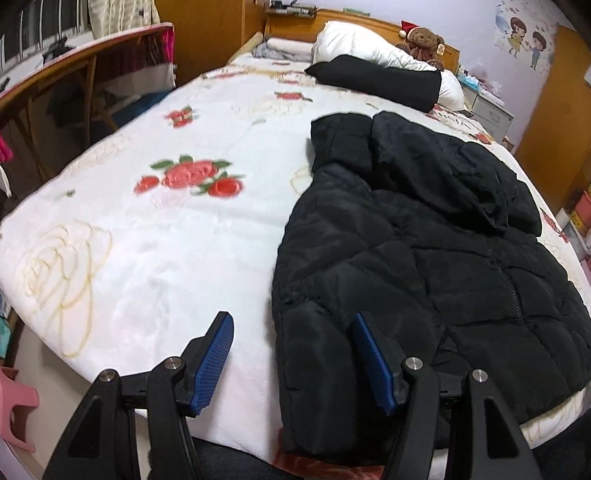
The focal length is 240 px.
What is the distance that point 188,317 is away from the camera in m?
0.149

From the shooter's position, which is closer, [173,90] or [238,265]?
[238,265]

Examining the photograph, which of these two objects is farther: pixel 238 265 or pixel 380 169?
pixel 380 169

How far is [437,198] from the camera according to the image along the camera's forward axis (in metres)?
0.274

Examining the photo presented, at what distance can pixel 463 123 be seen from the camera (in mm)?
859

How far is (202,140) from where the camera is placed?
417mm

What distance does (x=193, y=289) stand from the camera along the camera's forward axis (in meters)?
0.168

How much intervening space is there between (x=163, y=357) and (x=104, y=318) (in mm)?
64

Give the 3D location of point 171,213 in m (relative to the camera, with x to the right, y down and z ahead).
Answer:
(-0.150, -0.034, 0.264)

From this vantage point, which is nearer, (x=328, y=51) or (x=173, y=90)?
(x=173, y=90)

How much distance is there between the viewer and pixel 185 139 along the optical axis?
41.9 centimetres

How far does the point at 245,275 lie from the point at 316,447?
0.446 ft

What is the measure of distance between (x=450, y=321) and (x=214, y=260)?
0.198 meters

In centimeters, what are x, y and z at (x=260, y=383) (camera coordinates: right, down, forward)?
(-2.1, 8.5, 12.4)

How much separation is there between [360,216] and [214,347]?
0.160 meters

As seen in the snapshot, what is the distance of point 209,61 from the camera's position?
3.686 ft

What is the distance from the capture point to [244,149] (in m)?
0.394

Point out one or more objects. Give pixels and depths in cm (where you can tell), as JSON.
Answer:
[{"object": "black folded garment", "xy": [377, 81], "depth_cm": 76.0}, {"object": "white pillow", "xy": [358, 42]}, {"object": "cartoon wall sticker", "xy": [526, 35]}, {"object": "floral blanket", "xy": [139, 226], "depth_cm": 22.7}, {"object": "pink stool", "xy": [6, 402]}, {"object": "teddy bear", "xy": [422, 40]}]
